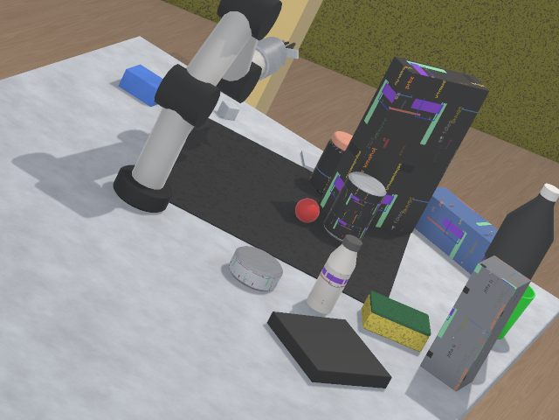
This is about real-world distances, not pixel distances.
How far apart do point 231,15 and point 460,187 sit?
330.3 centimetres

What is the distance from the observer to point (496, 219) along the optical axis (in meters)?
6.285

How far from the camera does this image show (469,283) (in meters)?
3.085

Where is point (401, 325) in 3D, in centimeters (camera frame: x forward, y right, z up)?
(317.3, 19.8, -18.7)

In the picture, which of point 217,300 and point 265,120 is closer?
point 217,300

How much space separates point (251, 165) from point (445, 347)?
61.4cm

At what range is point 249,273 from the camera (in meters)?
3.107

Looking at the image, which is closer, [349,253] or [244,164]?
[349,253]

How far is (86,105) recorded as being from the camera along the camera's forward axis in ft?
11.359

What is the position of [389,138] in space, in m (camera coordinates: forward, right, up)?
(3.456, 0.196, 0.126)

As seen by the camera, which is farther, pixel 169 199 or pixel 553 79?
pixel 553 79

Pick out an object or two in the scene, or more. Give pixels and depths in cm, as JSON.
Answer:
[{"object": "sponge", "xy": [396, 321], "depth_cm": 316.9}, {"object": "can", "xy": [255, 269], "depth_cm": 310.6}]

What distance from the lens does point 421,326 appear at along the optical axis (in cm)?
318.7

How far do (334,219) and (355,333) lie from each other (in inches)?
15.09

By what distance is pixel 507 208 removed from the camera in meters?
6.416

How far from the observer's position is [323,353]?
2981mm

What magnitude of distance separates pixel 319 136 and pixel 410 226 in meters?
2.627

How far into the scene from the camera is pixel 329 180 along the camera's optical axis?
352.5cm
